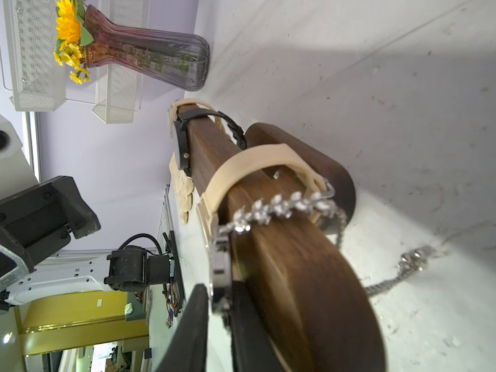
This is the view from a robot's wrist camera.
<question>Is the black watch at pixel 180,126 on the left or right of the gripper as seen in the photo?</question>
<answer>I'm going with left.</answer>
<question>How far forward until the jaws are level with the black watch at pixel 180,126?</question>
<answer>Looks like 11.1 centimetres.</answer>
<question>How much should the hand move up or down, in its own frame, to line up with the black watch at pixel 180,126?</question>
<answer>The gripper should go 3.5 centimetres up.</answer>
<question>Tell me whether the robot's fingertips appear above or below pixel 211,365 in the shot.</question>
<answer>In the shot, the robot's fingertips are above pixel 211,365.</answer>
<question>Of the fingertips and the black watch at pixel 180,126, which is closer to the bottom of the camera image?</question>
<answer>The fingertips are nearer the bottom of the camera image than the black watch at pixel 180,126.</answer>
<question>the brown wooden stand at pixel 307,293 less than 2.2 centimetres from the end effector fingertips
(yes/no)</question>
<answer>No.</answer>
